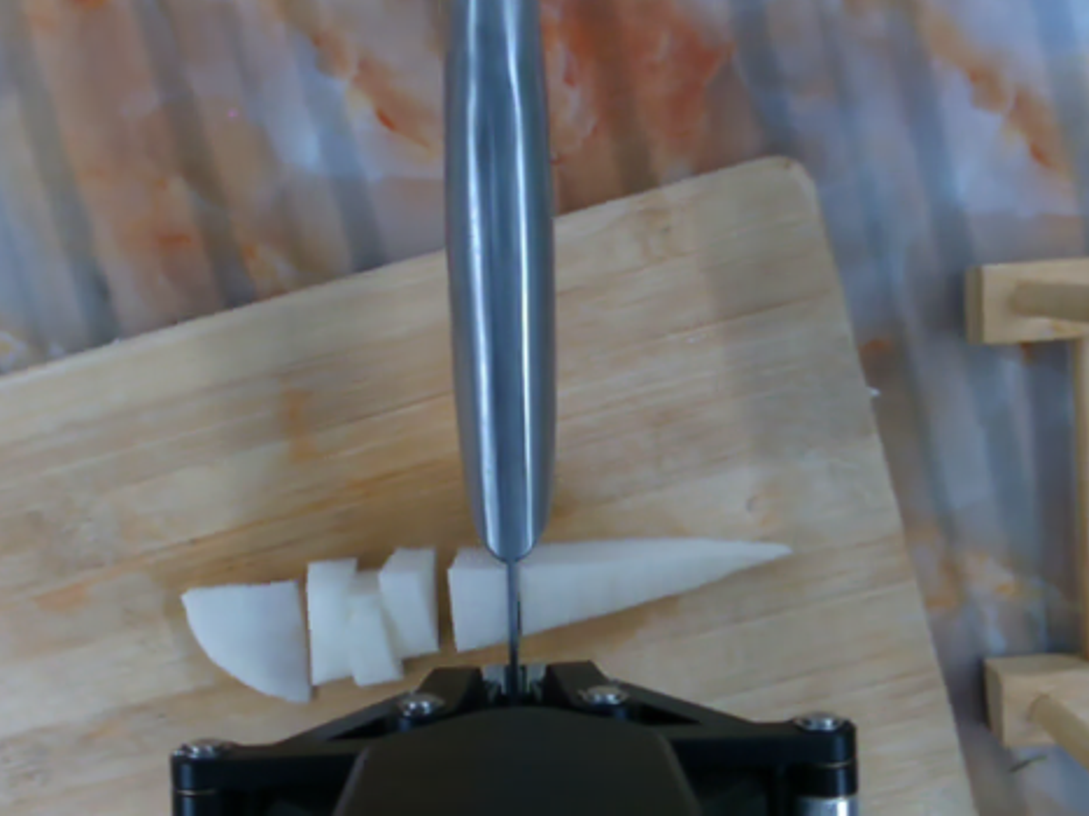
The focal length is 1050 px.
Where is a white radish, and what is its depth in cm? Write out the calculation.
Position in the image: (246, 621)
Endpoints: (203, 649), (305, 641)
Size in pixels = sqrt((305 - 203)^2 + (649 - 641)^2) = 102 px
Real size: about 2.8 cm
Distance from the camera = focal length * real size / size in pixels = 1050 * 2.8 / 102 = 28.8 cm
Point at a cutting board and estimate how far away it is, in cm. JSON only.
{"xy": [3, 516], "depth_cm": 30.1}
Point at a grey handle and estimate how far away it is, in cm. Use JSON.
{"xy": [500, 194], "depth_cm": 16.3}
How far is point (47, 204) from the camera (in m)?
0.31
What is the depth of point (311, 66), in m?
0.30
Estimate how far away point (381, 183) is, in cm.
30.3
